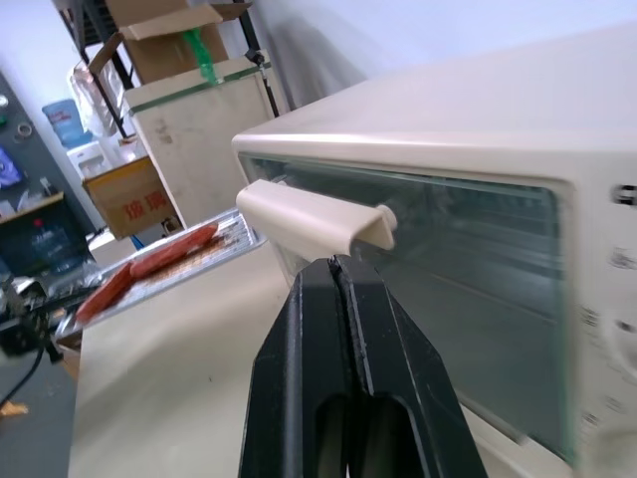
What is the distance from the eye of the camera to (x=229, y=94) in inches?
36.14

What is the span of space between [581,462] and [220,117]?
90.6cm

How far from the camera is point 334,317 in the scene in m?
0.068

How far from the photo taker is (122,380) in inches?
17.30

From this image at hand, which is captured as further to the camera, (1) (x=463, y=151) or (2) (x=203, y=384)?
(2) (x=203, y=384)

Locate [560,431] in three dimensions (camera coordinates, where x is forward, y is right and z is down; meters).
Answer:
(0.177, 0.113, 0.088)

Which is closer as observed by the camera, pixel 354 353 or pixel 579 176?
pixel 354 353

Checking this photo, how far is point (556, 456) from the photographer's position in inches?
7.22

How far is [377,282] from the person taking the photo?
7.8cm

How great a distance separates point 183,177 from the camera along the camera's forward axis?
36.01 inches

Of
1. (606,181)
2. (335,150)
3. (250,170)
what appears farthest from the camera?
(250,170)

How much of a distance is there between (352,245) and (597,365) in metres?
0.100

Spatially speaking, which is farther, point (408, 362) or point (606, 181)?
point (606, 181)

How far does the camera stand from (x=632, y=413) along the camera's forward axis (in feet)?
0.458

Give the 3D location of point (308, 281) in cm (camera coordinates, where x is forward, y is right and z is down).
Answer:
(7.8, -0.1, 0.8)

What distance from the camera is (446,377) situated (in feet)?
0.202

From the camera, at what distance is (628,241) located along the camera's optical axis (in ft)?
0.377

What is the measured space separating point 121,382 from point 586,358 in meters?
0.447

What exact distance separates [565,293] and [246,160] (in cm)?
28.1

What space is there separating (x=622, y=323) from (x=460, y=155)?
0.077 m

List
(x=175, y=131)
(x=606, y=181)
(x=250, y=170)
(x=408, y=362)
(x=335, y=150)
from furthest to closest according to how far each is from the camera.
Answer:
(x=175, y=131), (x=250, y=170), (x=335, y=150), (x=606, y=181), (x=408, y=362)

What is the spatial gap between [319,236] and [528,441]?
0.502ft

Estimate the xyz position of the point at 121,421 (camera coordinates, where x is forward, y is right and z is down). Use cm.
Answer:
(38.8, -19.0, 18.3)
